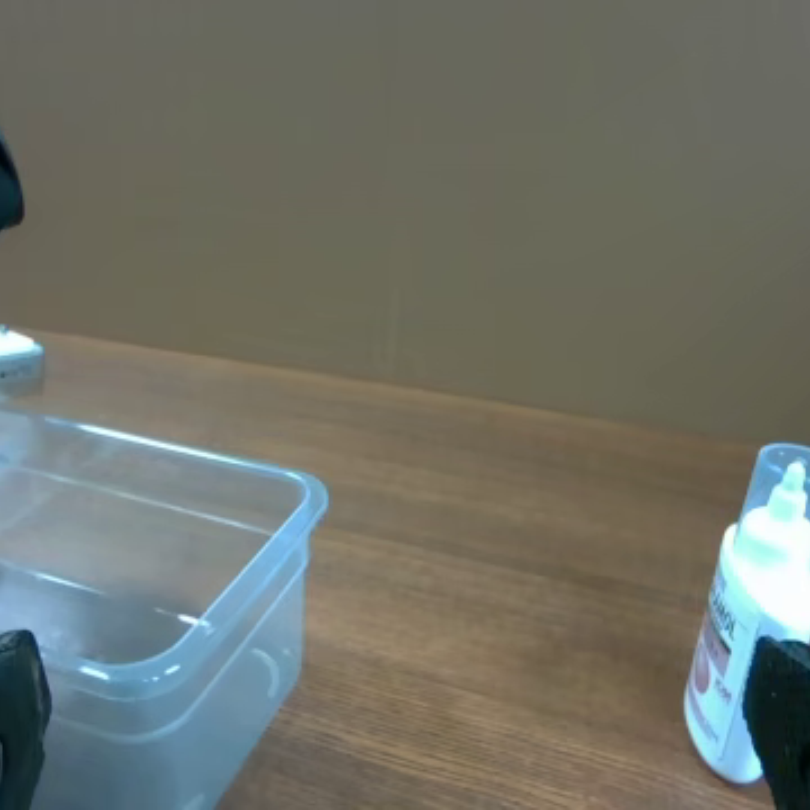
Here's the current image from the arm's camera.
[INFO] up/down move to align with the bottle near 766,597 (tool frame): down 104mm
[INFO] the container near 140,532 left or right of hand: left
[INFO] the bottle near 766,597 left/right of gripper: right
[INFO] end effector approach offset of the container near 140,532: 228mm
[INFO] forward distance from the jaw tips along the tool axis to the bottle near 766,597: 142mm
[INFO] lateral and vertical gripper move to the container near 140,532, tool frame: left 138mm, then down 136mm
